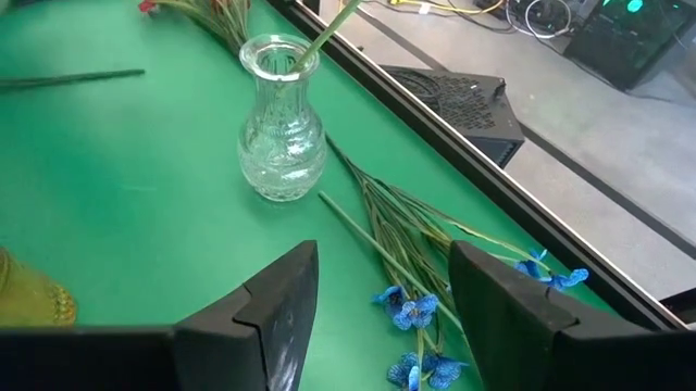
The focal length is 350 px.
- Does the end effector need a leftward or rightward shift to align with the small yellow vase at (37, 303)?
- left
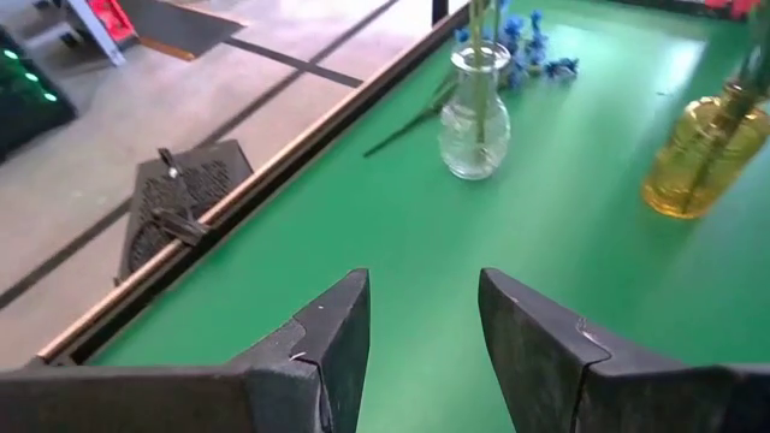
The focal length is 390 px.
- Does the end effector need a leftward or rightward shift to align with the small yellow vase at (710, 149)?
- right
